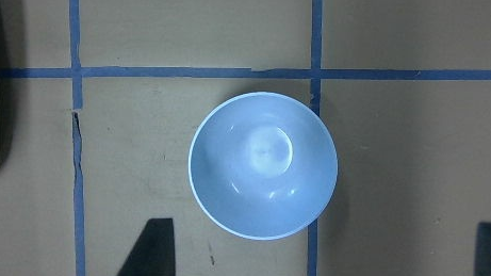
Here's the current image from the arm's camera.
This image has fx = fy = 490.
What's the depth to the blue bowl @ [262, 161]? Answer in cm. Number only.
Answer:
50
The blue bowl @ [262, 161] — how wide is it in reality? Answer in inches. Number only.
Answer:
6
